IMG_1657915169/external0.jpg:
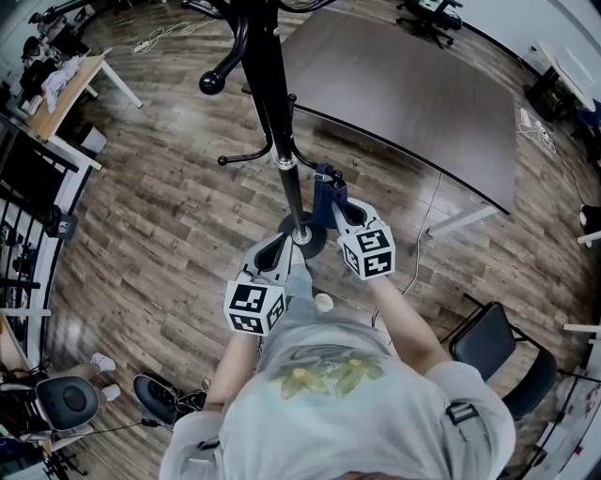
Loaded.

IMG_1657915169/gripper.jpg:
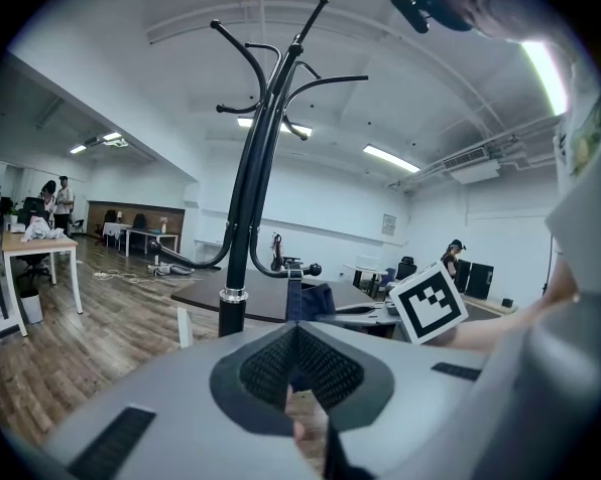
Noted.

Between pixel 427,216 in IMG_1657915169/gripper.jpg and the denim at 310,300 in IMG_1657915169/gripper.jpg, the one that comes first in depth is the denim at 310,300 in IMG_1657915169/gripper.jpg.
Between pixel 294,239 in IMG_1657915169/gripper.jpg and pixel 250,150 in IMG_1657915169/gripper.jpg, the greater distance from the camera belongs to pixel 294,239 in IMG_1657915169/gripper.jpg.
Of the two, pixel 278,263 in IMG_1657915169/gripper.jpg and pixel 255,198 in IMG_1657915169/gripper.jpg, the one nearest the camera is pixel 255,198 in IMG_1657915169/gripper.jpg.
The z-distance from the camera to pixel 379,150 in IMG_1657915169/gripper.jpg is 2.23 metres.
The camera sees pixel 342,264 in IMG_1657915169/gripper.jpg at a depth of 3.65 metres.
